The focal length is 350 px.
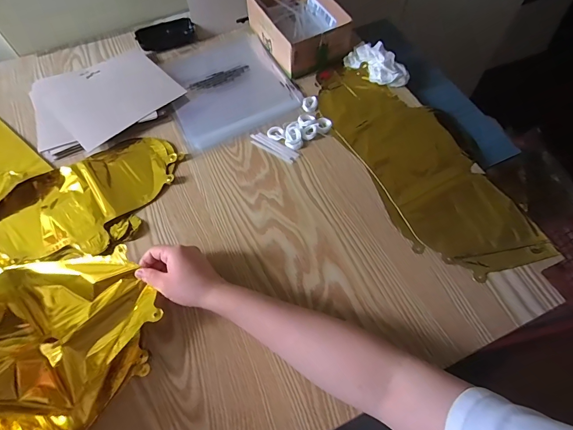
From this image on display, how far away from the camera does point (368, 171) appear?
1.772 feet

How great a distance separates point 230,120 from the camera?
59.8 centimetres

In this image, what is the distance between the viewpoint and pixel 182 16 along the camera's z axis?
2.332 feet

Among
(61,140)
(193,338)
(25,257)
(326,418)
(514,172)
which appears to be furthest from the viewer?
(514,172)

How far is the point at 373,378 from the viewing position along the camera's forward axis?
1.110 feet

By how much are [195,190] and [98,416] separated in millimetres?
310

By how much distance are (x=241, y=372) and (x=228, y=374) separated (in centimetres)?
1.5

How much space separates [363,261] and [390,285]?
0.148 feet

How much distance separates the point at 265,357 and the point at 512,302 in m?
0.319

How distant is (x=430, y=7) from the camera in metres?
1.026

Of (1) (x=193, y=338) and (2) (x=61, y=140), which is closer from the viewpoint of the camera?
(1) (x=193, y=338)

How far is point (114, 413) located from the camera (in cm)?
38.7

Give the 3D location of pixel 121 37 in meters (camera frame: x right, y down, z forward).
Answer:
(-0.335, -0.359, 0.710)

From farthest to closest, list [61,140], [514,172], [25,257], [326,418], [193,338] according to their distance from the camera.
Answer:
1. [514,172]
2. [61,140]
3. [25,257]
4. [193,338]
5. [326,418]

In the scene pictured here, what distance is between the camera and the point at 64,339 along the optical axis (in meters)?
0.406

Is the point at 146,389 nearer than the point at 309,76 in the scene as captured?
Yes

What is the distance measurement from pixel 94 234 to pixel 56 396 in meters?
0.203

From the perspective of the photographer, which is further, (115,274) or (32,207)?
(32,207)

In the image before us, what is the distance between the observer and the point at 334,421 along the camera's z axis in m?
0.378

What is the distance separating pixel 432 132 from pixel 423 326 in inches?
12.86

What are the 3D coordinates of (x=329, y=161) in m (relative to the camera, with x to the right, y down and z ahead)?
(0.067, -0.084, 0.551)

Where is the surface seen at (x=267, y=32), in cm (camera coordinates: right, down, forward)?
(-3.4, -33.1, 63.6)

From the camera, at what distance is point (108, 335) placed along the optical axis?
1.348 feet
